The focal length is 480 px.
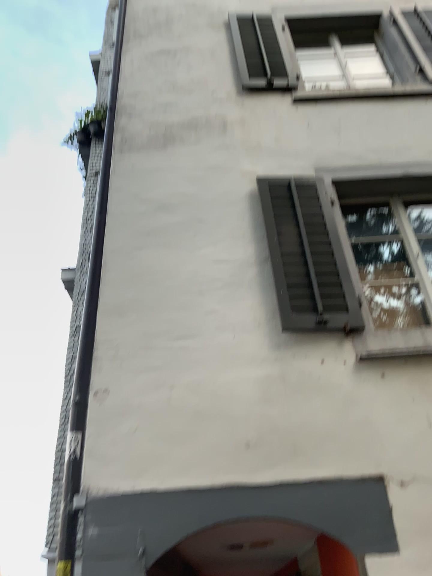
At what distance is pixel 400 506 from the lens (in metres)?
2.57

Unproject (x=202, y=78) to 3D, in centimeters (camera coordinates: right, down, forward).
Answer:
(-14, -201, 466)

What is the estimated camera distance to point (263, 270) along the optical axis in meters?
3.41

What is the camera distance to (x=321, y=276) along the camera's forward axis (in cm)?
331

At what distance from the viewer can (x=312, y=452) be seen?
8.97 ft

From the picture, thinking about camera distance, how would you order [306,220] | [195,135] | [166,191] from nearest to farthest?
[306,220] → [166,191] → [195,135]

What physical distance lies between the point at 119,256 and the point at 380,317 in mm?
1880

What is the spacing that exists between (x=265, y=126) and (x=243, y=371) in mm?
2321

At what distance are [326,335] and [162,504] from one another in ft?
4.63

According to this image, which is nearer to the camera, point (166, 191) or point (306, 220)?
point (306, 220)

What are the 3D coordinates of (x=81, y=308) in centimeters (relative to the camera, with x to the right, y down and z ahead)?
(-97, 16, 344)

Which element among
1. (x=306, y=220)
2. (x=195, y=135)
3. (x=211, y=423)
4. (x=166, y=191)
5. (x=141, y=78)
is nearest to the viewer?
(x=211, y=423)

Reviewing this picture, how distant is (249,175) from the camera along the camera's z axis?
389 cm

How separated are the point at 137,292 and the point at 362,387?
5.27ft

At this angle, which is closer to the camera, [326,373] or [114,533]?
[114,533]

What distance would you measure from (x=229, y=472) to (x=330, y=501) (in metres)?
0.56

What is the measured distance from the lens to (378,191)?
4.02 m

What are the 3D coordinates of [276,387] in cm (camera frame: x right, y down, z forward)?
(37, 61, 294)

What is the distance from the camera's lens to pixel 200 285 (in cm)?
336

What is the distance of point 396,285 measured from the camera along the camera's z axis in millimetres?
3613

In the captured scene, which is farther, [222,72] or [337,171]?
[222,72]

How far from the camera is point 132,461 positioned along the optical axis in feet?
8.97

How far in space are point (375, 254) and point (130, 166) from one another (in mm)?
2509
